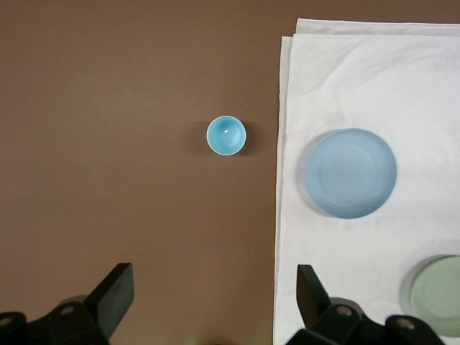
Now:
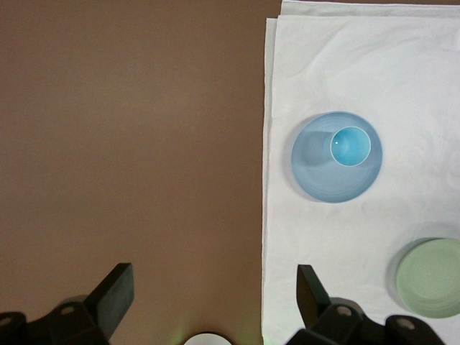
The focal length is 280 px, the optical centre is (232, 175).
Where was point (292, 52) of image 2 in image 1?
[307, 69]
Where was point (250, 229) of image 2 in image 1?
[263, 243]
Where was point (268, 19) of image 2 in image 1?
[283, 37]
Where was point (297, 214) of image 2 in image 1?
[311, 229]
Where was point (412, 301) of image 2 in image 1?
[427, 319]
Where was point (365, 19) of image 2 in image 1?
[380, 37]
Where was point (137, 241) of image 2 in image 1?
[151, 253]
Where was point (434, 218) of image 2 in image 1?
[449, 235]
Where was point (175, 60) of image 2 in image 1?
[191, 76]
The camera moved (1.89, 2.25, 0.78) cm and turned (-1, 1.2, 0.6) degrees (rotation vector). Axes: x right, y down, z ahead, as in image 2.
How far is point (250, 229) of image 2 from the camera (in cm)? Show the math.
Match in image 1: (263, 243)
Lens distortion: small
With the camera's turn undone = (263, 243) rotated by (1, -1.2, -0.6) degrees = (258, 237)
Parallax in x = 258 − 250 = 8 px, too small to triangulate
Depth ≈ 65.1 cm
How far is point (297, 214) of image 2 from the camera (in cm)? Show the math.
Match in image 1: (311, 229)
Lens distortion: small
With the camera's turn undone = (311, 229) rotated by (1, -1.2, -0.6) degrees = (305, 223)
Parallax in y = 223 − 214 = 9 px, too small to triangulate
Depth ≈ 63.9 cm
